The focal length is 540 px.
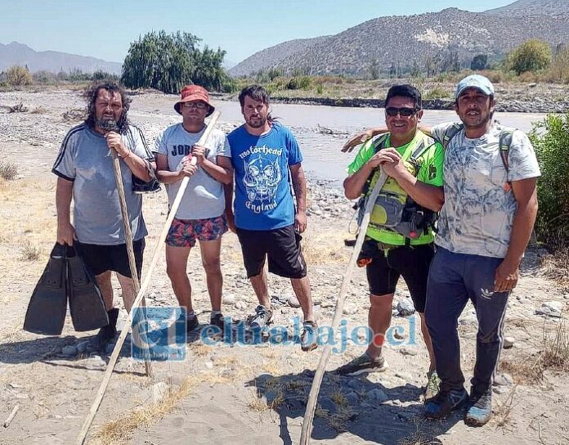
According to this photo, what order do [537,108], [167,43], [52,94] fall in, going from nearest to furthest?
[537,108] → [52,94] → [167,43]

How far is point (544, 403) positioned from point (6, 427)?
3554 millimetres

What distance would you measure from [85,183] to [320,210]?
19.4ft

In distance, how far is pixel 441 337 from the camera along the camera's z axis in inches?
129

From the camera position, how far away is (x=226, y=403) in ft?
12.1

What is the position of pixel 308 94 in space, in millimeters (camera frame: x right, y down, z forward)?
(2051, -10882, 45781)

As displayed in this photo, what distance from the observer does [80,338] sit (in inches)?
181

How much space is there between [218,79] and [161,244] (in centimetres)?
5710

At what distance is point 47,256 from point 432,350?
494 centimetres

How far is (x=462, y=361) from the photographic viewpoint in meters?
4.29

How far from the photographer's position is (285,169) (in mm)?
4242

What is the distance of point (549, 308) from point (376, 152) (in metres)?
2.92

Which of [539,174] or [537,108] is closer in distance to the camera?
[539,174]

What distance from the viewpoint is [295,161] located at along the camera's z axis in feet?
14.1

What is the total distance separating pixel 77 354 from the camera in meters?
4.32

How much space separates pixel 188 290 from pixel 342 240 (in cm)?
351

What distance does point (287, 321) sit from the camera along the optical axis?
5.03 metres

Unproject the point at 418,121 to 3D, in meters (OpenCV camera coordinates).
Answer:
(0.84, -0.63, 3.36)

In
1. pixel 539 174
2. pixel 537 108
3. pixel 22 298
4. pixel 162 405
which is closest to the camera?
pixel 539 174

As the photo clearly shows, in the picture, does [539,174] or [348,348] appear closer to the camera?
[539,174]

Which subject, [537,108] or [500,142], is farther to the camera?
[537,108]

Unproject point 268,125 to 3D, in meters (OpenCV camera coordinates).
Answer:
(-0.12, -0.76, 4.21)

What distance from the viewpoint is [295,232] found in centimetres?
441
